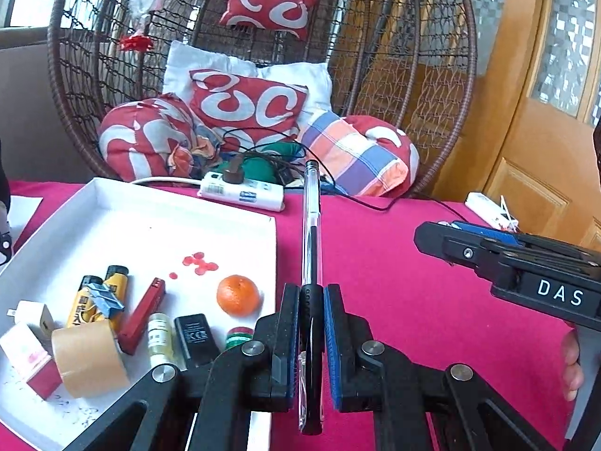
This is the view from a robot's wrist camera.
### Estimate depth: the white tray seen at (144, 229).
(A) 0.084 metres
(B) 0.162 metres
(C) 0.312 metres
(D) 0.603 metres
C

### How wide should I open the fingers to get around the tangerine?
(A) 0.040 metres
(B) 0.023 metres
A

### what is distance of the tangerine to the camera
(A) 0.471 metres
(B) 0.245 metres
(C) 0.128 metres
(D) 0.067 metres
B

